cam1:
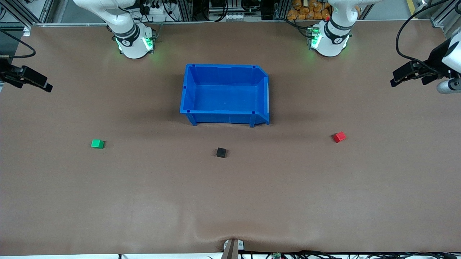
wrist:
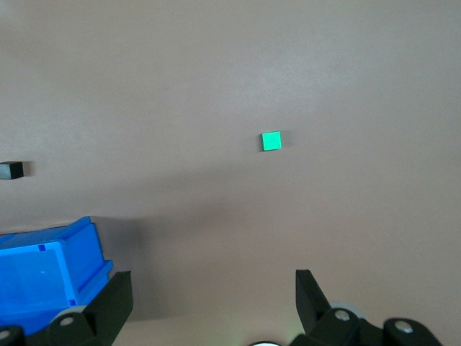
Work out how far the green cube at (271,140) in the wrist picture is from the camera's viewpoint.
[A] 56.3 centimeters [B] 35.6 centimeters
A
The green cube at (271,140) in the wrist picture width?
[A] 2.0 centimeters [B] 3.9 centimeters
B
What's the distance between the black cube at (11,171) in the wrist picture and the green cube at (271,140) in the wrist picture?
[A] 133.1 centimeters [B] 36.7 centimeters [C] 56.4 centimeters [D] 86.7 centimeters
C
